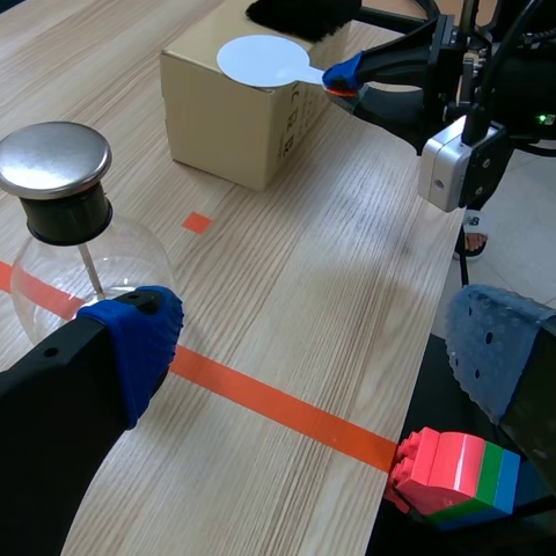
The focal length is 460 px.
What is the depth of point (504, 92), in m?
0.28
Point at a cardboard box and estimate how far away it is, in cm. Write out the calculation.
Location: (235, 121)
Edges: (179, 37), (280, 165)
Apparent span = √((280 − 179)² + (165 − 37)²) = 163 px
Physical span ≈ 12.8 cm
Distance = focal length × physical span ÷ apparent span = 460 × 12.8 ÷ 163 = 36.1 cm
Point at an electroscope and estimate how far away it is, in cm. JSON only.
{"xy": [79, 248], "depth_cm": 22.0}
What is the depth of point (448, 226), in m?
0.39
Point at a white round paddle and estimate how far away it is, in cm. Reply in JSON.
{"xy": [264, 57], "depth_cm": 34.2}
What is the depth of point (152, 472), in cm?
26.5
